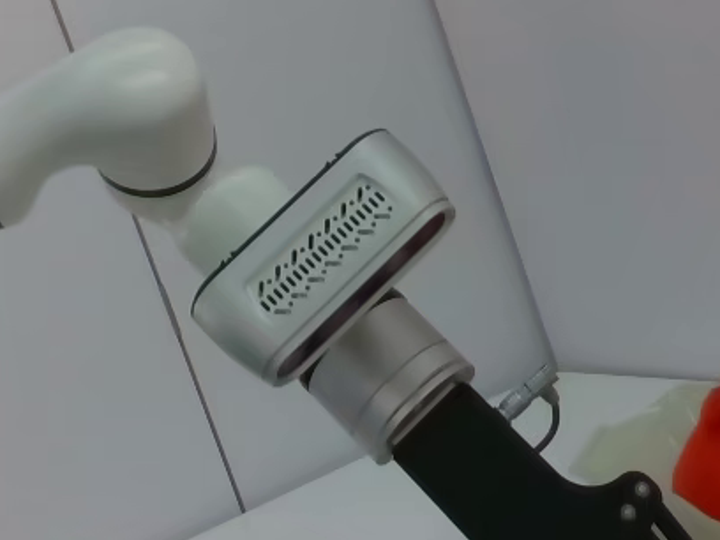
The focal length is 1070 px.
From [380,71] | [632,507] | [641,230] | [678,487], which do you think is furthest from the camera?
[380,71]

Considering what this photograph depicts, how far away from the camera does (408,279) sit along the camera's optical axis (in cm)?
102.6

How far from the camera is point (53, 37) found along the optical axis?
2.978ft

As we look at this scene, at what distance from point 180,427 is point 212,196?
500 millimetres

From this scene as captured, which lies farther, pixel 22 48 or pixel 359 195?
pixel 22 48

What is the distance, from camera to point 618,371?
97.3 centimetres

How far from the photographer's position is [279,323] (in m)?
0.403

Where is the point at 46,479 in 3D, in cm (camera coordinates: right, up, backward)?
(-25.6, -17.2, -89.3)

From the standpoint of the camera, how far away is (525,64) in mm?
937

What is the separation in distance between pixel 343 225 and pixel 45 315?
1.829 ft

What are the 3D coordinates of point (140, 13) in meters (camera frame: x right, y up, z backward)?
(-0.190, 0.222, -0.936)

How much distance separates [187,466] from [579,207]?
1.348ft

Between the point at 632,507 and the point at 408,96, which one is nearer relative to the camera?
the point at 632,507

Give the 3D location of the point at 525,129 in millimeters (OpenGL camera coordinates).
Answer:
(151, 129, -973)

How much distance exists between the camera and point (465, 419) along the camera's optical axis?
1.384ft

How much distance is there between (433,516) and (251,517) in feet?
0.709

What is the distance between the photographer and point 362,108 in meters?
1.013

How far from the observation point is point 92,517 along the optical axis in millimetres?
905

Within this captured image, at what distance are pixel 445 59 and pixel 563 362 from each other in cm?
32.3

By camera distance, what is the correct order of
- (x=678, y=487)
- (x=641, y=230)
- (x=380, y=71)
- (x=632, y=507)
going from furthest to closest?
(x=380, y=71)
(x=641, y=230)
(x=678, y=487)
(x=632, y=507)

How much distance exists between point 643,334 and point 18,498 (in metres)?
0.537

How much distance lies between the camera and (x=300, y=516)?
868mm
